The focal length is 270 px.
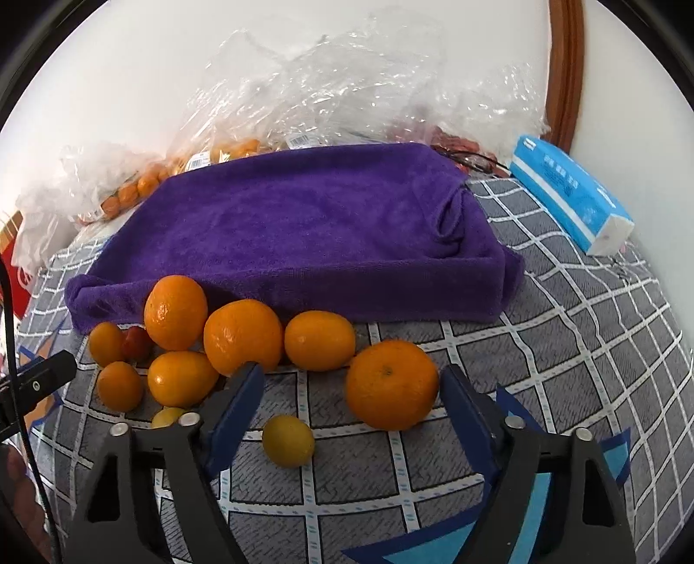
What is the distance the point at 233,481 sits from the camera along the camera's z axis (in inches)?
3.73

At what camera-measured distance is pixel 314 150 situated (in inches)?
10.54

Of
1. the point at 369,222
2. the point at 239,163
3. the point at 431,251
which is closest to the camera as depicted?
the point at 431,251

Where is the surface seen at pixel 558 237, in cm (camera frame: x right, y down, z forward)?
(18.8, -5.3, 18.6)

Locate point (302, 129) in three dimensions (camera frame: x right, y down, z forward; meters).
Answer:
(-0.063, -0.209, 0.288)

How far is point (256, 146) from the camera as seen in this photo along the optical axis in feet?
1.040

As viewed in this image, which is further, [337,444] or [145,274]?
[145,274]

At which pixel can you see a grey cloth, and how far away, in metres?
(564,347), 0.123 metres

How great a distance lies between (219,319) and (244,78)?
1.181 ft

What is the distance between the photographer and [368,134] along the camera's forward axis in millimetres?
289

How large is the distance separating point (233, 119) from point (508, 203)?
37.4 cm

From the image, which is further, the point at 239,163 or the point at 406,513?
the point at 239,163

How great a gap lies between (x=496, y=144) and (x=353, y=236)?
1.010ft

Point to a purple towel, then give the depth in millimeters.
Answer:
(304, 234), 208 millimeters

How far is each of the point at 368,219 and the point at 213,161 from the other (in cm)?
24.8

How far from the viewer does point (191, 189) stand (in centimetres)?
26.4

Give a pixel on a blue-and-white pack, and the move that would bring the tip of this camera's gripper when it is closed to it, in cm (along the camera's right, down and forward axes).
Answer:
(568, 195), offset (21.4, -13.5, 5.7)

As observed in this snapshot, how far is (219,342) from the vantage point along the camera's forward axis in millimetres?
113

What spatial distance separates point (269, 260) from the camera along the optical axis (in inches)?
7.52

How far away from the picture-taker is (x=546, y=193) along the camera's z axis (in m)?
0.217
